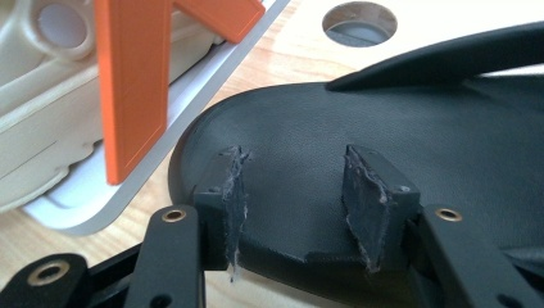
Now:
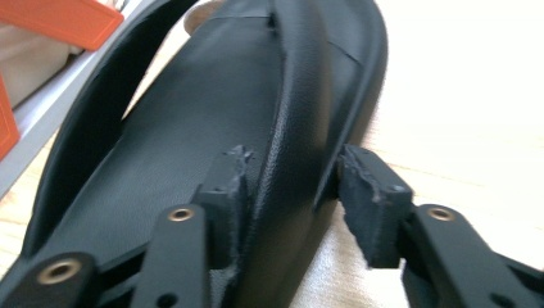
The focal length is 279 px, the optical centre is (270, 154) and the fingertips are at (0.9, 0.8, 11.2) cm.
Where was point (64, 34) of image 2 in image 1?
[218, 23]
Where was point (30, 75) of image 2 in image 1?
[178, 63]
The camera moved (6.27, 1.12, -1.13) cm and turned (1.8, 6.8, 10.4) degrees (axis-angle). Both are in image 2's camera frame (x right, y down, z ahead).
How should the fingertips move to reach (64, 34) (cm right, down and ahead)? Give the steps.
Match in image 1: (218, 23)
Lens distortion: small
Corrected for the turn = (218, 23) rotated by (-1.8, -6.8, -10.4) degrees = (161, 44)
Disparity in x = 161 - 64 = 97 px
Pixels from centre = 161 - 270 = -109 px
Depth = (focal length * move right - pixels from centre * move ahead) / disparity = (279 * 6.27 - (-109) * (-1.13)) / 97 = (1749.33 - 123.17) / 97 = 1626.16 / 97 = 16.8 cm
Right of the camera = (x - centre x) * depth / focal length = (64 - 270) * 16.8 / 279 = -12.4 cm
Down from the camera = (y - centre y) * depth / focal length = (34 - 154) * 16.8 / 279 = -7.2 cm
Offset = (right, down, depth) - fingertips = (-12.4, -7.2, 16.8) - (0.9, 0.8, 11.2) = (-13.3, -8.0, 5.6) cm
Between the fingers? no
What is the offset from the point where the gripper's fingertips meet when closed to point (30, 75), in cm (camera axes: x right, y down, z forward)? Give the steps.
Match in image 1: (178, 63)
Lens distortion: small
Corrected for the turn = (178, 63) rotated by (-1.8, -6.8, -10.4) degrees = (126, 90)
Disparity in x = 126 - 30 = 96 px
Pixels from centre = 126 - 270 = -144 px
Depth = (focal length * move right - pixels from centre * move ahead) / disparity = (279 * 6.27 - (-144) * (-1.13)) / 96 = (1749.33 - 162.72) / 96 = 1586.61 / 96 = 16.5 cm
Right of the camera: about -14.3 cm
Down from the camera: about -4.8 cm
Offset = (right, down, depth) - fingertips = (-14.3, -4.8, 16.5) - (0.9, 0.8, 11.2) = (-15.2, -5.6, 5.3) cm
Between the fingers? no
